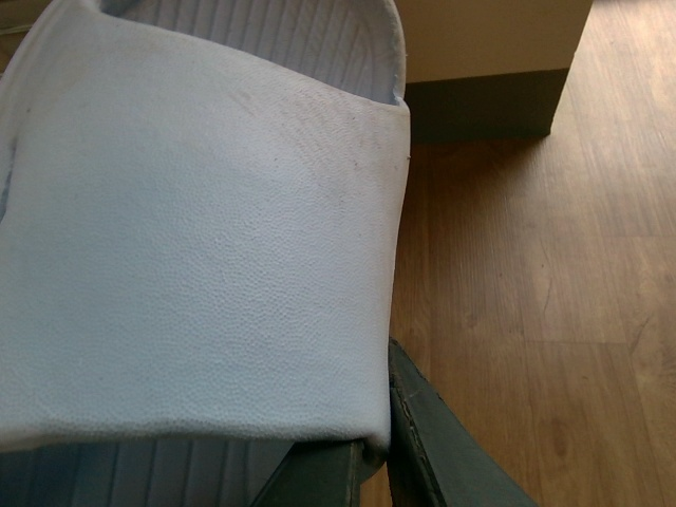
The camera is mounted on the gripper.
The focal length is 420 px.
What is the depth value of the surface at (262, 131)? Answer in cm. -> Around 7.6 cm
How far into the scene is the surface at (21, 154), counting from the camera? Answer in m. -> Around 0.077 m
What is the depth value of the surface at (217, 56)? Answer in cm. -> Around 7.9 cm
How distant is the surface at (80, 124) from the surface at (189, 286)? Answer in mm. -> Around 38 mm
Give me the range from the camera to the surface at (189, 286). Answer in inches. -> Around 2.5 in
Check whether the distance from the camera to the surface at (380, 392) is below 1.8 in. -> No
